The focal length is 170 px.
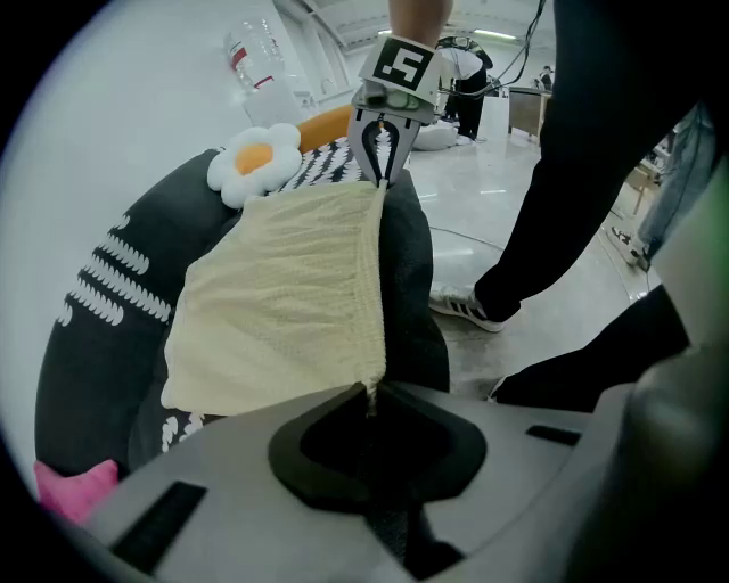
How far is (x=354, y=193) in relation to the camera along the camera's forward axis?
0.809ft

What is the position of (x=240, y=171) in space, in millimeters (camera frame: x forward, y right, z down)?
(407, -407, -389)

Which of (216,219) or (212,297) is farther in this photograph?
(216,219)

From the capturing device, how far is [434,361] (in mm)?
136

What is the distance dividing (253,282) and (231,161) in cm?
54.9

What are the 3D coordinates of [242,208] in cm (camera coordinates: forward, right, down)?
(44.2, -40.0, -26.5)

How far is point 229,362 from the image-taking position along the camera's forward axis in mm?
144

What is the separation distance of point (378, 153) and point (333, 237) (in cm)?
38.7

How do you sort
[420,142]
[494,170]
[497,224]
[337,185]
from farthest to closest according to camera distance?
1. [420,142]
2. [494,170]
3. [497,224]
4. [337,185]

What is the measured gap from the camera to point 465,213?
778 mm

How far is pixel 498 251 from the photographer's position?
60.6cm

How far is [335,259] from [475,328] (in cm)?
51.2

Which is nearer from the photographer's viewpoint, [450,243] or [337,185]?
[337,185]

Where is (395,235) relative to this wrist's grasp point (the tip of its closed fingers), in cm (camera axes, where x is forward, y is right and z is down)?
(10.2, 2.8, -12.7)

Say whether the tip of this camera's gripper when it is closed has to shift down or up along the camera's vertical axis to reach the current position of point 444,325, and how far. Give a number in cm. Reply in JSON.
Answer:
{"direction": "down", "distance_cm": 5.5}

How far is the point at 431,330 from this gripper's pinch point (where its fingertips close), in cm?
6.9

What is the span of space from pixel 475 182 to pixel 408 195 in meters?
1.070

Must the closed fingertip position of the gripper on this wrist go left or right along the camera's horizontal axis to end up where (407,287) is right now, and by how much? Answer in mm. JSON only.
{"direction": "right", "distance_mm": 31}

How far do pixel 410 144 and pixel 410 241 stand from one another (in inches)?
5.38

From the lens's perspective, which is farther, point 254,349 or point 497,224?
point 497,224

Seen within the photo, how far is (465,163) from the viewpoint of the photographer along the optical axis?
113.0cm

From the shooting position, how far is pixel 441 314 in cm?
54.7

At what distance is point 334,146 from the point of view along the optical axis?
0.461 m

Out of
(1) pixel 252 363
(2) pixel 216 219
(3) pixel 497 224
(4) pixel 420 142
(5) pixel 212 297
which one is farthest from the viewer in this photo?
(4) pixel 420 142

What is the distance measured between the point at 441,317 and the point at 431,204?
0.691 meters

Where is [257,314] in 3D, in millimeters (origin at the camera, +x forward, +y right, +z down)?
(166, -119, 25)

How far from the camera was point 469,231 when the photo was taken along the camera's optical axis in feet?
2.293
